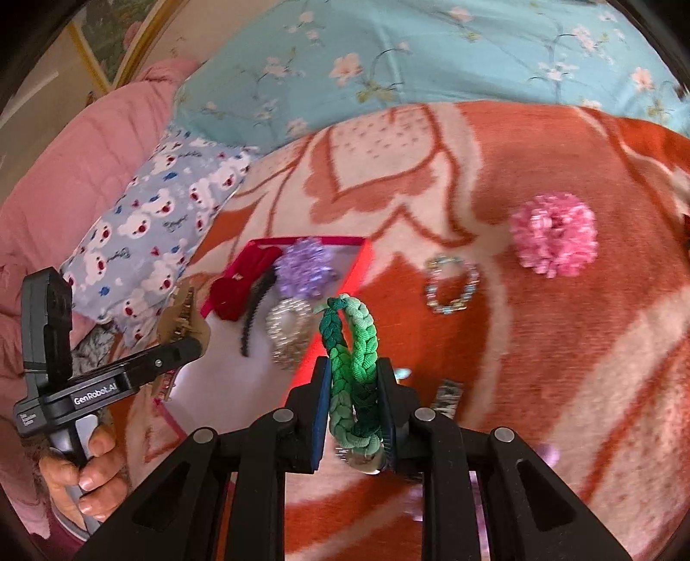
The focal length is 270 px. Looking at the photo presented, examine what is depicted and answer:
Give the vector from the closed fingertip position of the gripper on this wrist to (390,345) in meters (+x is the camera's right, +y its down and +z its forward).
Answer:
(0.036, 0.009, 0.110)

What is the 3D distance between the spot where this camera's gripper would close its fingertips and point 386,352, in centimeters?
11.4

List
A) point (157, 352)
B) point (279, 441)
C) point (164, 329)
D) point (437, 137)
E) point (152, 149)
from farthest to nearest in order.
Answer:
point (152, 149), point (437, 137), point (164, 329), point (157, 352), point (279, 441)

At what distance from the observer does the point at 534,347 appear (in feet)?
0.553

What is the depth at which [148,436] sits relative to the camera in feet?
0.785

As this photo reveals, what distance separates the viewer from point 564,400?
0.130 meters

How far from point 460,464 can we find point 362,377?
0.201ft

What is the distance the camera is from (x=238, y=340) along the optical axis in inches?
12.03

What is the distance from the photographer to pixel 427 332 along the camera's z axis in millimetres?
237

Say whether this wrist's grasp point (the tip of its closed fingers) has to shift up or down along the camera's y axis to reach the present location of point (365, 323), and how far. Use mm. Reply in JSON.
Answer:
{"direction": "up", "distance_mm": 24}

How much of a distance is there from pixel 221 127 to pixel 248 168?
14.5 cm

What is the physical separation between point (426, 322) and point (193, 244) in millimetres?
525

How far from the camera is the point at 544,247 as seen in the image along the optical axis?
18.1cm

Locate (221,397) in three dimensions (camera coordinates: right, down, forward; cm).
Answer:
(-14.7, 11.6, 26.3)

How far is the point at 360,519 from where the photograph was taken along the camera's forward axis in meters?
0.149

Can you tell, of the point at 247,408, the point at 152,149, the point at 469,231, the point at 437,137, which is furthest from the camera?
the point at 152,149

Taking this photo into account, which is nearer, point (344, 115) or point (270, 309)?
point (270, 309)

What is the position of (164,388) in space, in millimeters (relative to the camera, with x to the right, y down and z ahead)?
(-155, 77, 172)

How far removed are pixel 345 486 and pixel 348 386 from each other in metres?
0.129

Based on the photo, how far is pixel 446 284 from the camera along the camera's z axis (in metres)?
0.258

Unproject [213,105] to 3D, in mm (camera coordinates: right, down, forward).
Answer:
(-339, -474, 467)

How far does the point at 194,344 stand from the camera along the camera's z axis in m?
0.182

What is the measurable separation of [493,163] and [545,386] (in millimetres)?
295

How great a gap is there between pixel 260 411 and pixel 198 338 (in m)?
0.098

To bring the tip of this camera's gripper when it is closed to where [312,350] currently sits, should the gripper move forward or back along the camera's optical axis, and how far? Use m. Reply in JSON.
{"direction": "forward", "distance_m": 0.094}

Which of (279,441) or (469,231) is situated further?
(469,231)

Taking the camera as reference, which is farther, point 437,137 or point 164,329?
point 437,137
